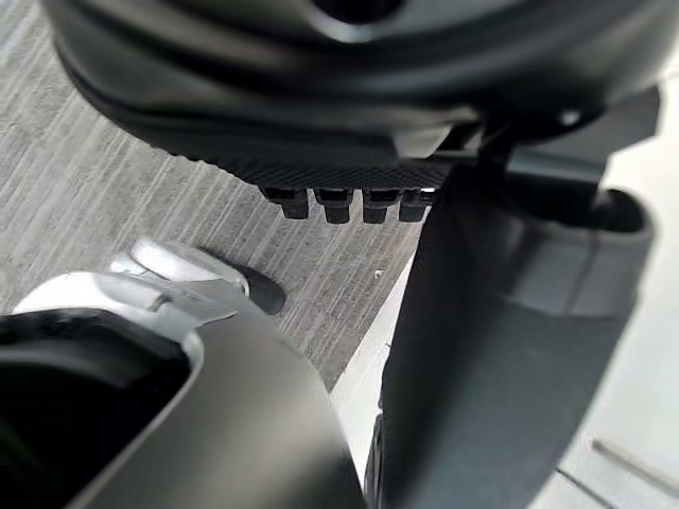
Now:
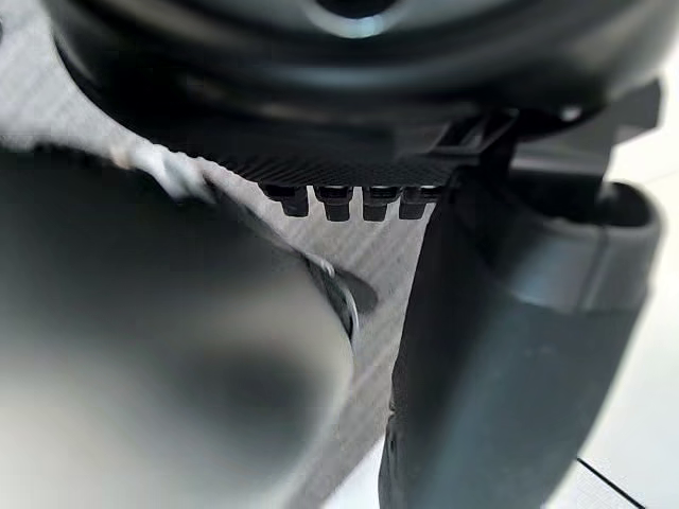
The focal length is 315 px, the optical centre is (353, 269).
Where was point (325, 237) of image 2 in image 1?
[223, 229]
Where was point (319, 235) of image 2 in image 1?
[216, 228]
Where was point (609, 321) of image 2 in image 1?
on the gripper
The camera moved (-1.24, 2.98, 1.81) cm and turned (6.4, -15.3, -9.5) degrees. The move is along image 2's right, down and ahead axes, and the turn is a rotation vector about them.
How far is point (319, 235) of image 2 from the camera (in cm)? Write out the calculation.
Match in image 1: (216, 228)
Lens distortion: small
Without the rotation = (216, 228) rotated by (-6.4, 15.3, 9.5) degrees = (313, 252)
Disparity in y = 252 − 235 = 17 px
Pixels from centre = 252 − 269 = -17 px
Depth = (focal length × move down − pixels from centre × move ahead) ÷ disparity = (315 × 2.98 − (-17) × 1.81) ÷ 17 = (938.7 − (-30.77)) ÷ 17 = 969.47 ÷ 17 = 57.0 cm
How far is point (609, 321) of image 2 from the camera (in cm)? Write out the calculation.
Match in image 1: it moves with the camera, so can't triangulate
Estimated depth ≈ 4.3 cm
